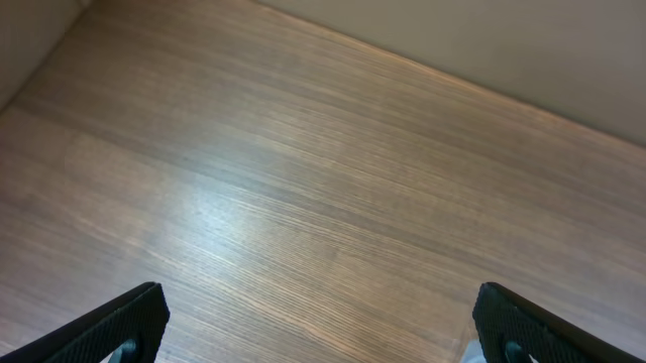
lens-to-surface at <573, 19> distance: 32.6 cm
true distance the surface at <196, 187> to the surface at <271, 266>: 13.6 cm
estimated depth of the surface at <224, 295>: 36.7 cm
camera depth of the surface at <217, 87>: 44.6 cm
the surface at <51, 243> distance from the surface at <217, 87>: 27.5 cm
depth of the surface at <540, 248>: 38.8 cm
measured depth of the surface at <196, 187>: 40.4 cm
